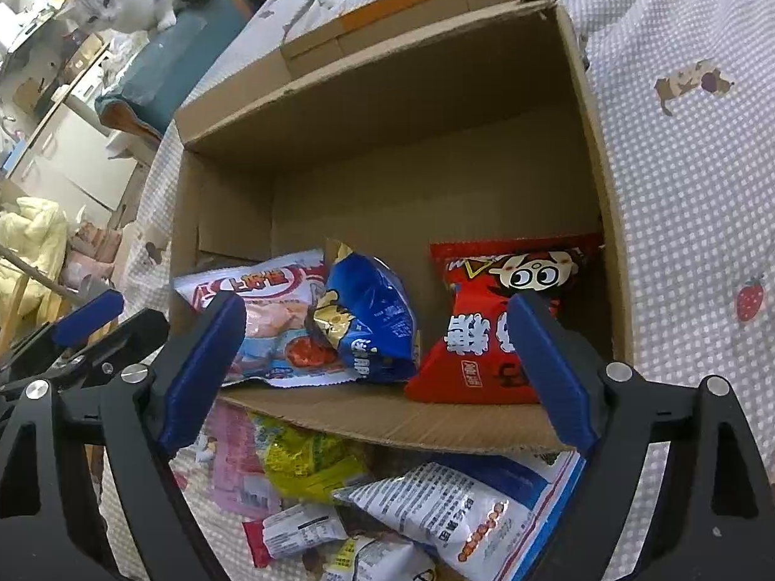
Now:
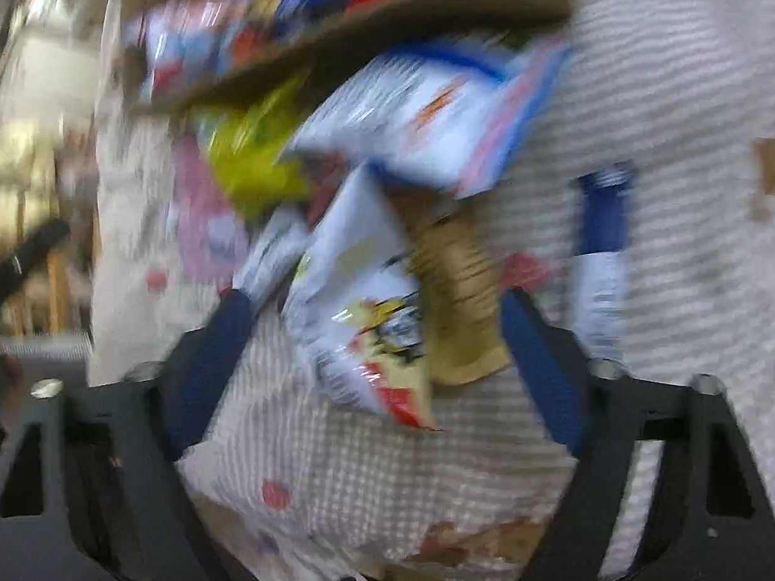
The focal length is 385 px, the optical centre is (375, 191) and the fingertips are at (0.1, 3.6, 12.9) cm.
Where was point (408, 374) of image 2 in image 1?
out of view
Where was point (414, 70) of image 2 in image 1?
[464, 491]
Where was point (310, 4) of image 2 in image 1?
[376, 346]
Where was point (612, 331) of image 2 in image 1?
out of view
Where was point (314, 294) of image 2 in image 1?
out of view
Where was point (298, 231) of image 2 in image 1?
[336, 528]
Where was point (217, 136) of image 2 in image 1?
[274, 449]
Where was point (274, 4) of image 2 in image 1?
[340, 327]
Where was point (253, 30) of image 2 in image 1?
[312, 341]
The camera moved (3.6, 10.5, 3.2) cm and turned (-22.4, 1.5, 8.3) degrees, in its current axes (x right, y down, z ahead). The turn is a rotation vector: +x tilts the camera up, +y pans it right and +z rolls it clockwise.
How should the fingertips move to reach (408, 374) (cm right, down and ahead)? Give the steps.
Same point in image 1: out of view, so can't triangulate
Depth: about 11.9 cm
Right of the camera: about 1.1 cm
Down from the camera: about 6.2 cm
From the fingertips = (right, down, depth) - fingertips = (1.1, 6.2, 11.9) - (0.1, 3.6, 12.9) = (1.0, 2.6, -1.0) cm
Would closing now pinch that exact spot? no
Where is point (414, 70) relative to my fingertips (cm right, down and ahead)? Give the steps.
Same point in image 1: (464, 491)
Lens distortion: too large to triangulate
Depth: about 12.9 cm
Right of the camera = (x - centre x) * depth / focal length = (414 - 375) * 12.9 / 385 = 1.3 cm
Down from the camera = (y - centre y) * depth / focal length = (70 - 191) * 12.9 / 385 = -4.1 cm
From the fingertips = (right, down, depth) - fingertips = (1.3, -4.1, 12.9) - (0.1, 3.6, 12.9) = (1.2, -7.7, 0.0) cm
Would closing now pinch that exact spot? no
